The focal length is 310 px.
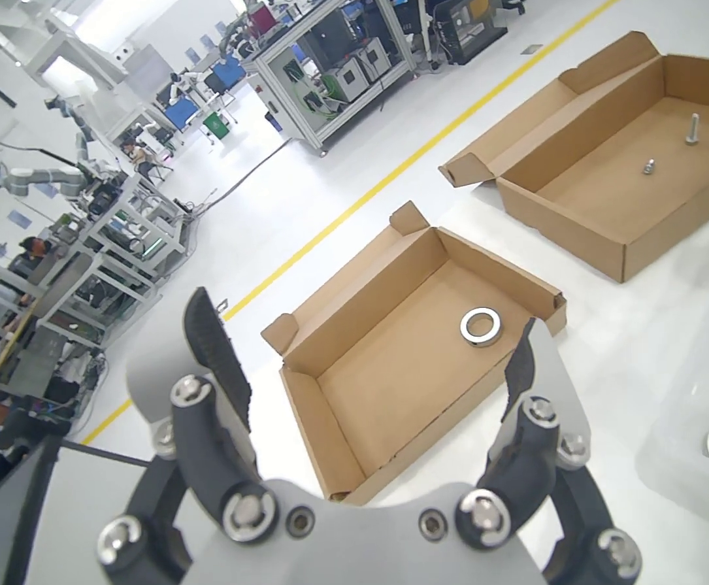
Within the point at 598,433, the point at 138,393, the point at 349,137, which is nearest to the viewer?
the point at 138,393

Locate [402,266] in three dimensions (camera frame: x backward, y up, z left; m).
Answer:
(-0.484, 0.040, -0.074)

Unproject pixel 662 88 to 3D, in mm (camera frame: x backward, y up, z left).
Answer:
(-430, 316, -474)

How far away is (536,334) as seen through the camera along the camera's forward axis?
10.5 centimetres

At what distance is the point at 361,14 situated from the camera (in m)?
3.030

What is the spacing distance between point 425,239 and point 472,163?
0.151m

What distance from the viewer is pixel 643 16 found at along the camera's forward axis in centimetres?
174.2

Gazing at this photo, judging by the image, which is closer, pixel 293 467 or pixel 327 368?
pixel 293 467

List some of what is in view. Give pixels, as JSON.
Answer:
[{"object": "metal ring", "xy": [478, 326]}]

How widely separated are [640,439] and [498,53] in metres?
3.035

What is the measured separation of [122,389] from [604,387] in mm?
3297

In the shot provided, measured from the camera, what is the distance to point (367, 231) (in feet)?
6.427

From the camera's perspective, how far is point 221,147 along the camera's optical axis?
5.141 metres

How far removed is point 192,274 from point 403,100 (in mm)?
2564

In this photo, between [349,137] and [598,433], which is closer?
[598,433]

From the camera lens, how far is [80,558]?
1.362ft

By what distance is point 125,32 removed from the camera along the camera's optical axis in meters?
4.652

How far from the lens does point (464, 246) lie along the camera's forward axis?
0.419 meters
